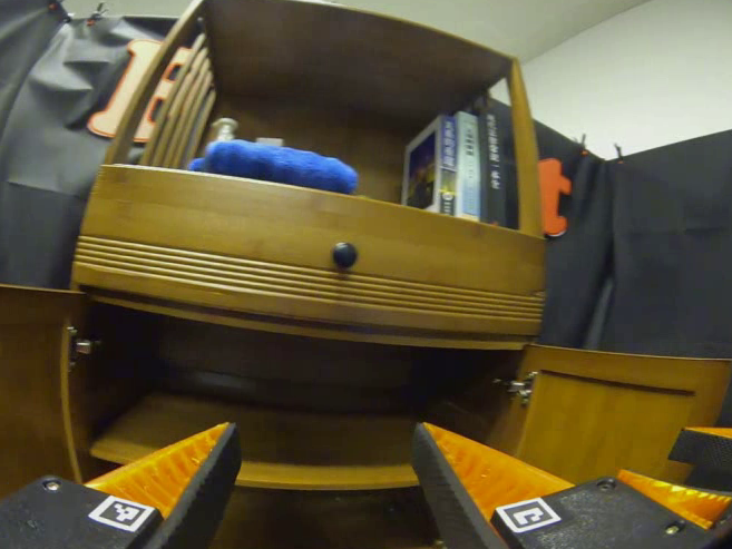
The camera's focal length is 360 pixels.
<question>Which would the camera see as farther away: the dark knob @ <343, 254> or point <273, 352>?</question>
<answer>point <273, 352></answer>
<question>What's the spatial distance between the dark knob @ <343, 254> and point <273, 352>? Give it in millimetres.</question>
<answer>420 mm</answer>
<question>Tell me how far into the scene point <253, 430> sits, measured from the camera. Give it in millimetres.</question>
<answer>492 mm</answer>
